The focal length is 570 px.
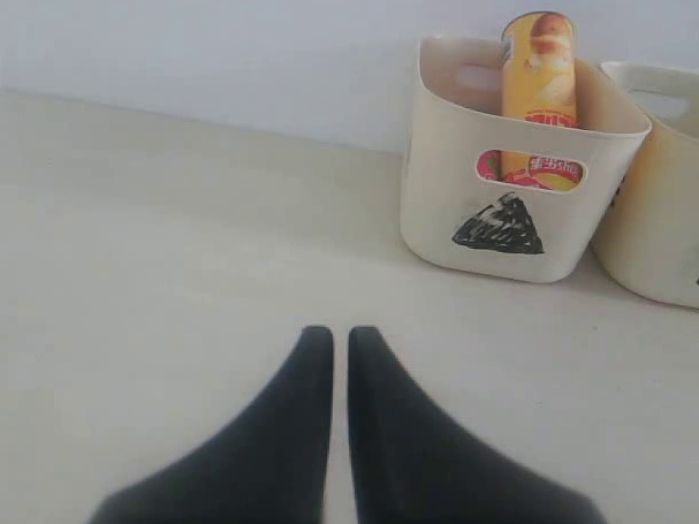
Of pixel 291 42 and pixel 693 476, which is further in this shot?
pixel 291 42

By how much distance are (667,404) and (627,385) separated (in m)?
0.02

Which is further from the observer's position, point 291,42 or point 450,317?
point 291,42

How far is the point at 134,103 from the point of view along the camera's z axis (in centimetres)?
59.1

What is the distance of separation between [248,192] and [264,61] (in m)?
0.15

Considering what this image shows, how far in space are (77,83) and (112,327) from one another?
37.9 cm

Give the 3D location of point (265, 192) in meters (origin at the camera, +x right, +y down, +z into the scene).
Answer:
(-0.073, -0.060, 0.486)

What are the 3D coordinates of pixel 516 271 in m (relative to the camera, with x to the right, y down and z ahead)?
(0.120, 0.006, 0.411)

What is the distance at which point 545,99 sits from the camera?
0.42 metres

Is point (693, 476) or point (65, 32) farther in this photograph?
point (65, 32)

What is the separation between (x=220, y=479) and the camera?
0.06 meters

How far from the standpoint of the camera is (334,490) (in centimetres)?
25.7

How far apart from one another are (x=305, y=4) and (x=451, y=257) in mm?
278

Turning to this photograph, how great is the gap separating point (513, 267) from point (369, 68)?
252 mm

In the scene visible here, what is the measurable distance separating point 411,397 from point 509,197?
0.30m

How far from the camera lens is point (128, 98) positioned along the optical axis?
1.932 ft

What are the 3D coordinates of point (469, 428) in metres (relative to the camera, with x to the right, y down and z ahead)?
(0.061, 0.085, 0.297)

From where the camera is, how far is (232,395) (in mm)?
291

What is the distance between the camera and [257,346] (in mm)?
323

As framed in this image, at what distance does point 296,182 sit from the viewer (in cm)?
51.3

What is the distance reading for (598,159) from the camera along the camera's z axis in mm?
330
